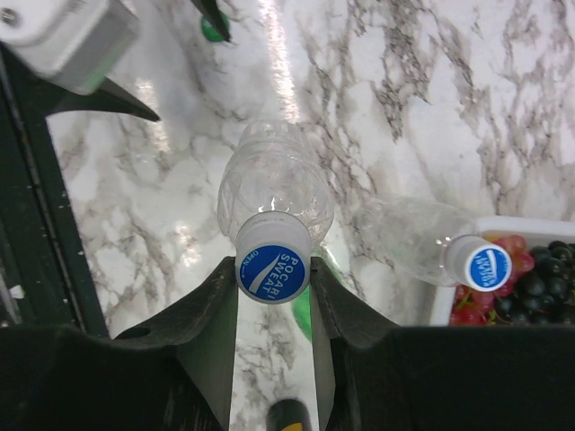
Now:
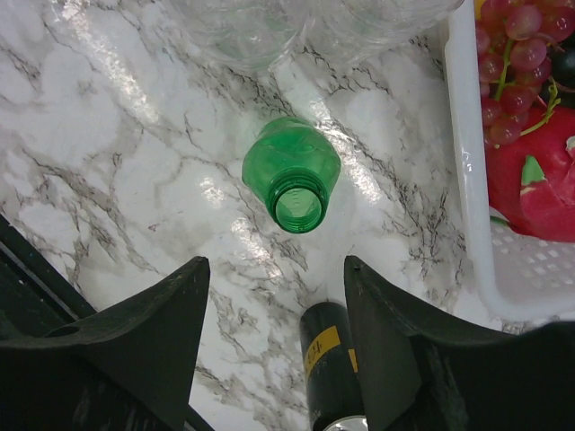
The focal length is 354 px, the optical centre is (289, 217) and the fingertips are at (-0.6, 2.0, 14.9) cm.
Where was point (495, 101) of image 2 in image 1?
[457, 310]
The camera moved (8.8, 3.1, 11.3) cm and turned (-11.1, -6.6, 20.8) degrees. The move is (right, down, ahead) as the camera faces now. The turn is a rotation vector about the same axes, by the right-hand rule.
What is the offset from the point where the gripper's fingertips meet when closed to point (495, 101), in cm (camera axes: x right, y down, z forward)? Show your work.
Same point in image 1: (457, 310)
Lens distortion: small
Without the rotation = (457, 310) rotated by (11.1, 6.6, -20.8) degrees = (518, 169)
Disparity in y = 169 − 101 = 68 px
Pixels from centre = 169 − 217 = -48 px
Depth = (focal length × move down − pixels from centre × move ahead) / disparity = (354 × 3.1 − (-48) × 11.3) / 68 = (1097.4 − (-542.4)) / 68 = 1639.8 / 68 = 24.1 cm
Right of the camera ≈ 14.2 cm
Down from the camera ≈ -8.0 cm
From the fingertips = (right, down, depth) − fingertips = (14.2, -8.0, 24.1) − (-0.6, 2.0, 14.9) = (14.8, -10.0, 9.2) cm
Between the fingers? no
